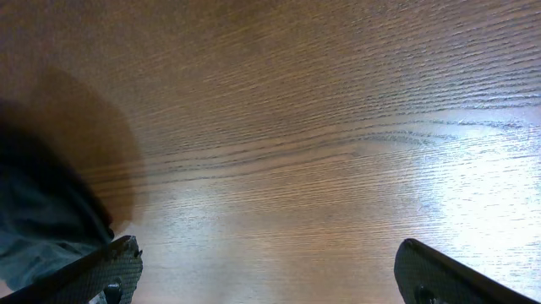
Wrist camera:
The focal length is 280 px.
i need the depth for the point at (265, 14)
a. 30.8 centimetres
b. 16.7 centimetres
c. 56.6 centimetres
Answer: b
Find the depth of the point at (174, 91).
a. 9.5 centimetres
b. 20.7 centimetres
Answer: b
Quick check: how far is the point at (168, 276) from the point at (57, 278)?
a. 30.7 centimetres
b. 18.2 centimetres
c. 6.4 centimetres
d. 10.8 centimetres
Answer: a
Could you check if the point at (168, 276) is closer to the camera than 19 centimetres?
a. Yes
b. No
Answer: b
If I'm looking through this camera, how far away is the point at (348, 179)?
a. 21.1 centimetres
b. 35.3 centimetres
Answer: a
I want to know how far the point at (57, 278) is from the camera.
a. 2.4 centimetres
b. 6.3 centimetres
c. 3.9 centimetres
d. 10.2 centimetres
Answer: b
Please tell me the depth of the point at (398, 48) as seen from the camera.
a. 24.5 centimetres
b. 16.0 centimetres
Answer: b
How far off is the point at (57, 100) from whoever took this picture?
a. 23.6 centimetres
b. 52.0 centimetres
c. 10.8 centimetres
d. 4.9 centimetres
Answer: a
